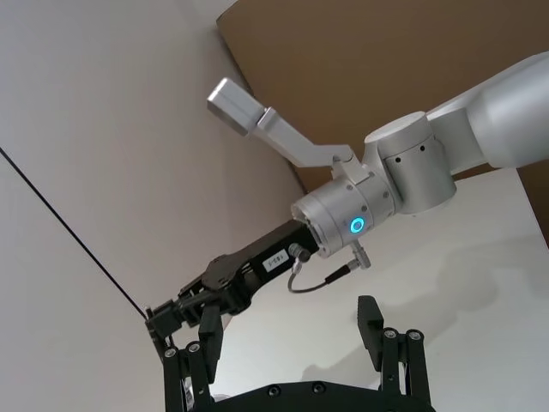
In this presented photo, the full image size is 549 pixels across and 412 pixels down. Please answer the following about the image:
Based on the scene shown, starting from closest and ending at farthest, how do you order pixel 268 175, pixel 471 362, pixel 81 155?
pixel 471 362 < pixel 81 155 < pixel 268 175

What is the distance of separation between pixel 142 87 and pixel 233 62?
0.33 m

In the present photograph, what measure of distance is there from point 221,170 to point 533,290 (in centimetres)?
56.5

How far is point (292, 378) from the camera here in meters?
0.45

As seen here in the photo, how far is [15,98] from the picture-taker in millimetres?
437

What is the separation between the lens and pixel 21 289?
1.293 feet

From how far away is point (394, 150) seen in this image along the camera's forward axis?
0.29 m

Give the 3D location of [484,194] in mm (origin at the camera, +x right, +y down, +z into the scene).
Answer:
(395, -13, 637)

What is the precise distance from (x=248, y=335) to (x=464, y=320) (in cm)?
33.2

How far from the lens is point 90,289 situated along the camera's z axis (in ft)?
1.50

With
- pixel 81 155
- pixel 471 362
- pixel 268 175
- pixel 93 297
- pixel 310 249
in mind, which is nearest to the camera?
pixel 310 249

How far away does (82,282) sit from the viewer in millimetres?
452

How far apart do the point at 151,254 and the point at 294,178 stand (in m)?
0.52

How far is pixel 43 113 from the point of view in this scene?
461 millimetres

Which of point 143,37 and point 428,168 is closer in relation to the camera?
point 428,168

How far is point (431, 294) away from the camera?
1.546ft

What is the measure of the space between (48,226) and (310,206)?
1.173 feet

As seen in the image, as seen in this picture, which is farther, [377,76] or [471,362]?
[377,76]

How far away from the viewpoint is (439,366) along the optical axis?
37.4 cm

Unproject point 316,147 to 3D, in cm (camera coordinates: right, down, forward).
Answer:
(3.5, -4.6, 28.9)

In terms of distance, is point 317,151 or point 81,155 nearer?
point 317,151

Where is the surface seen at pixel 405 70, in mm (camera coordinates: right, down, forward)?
(263, -264, 683)

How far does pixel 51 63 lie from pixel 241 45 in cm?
43.2
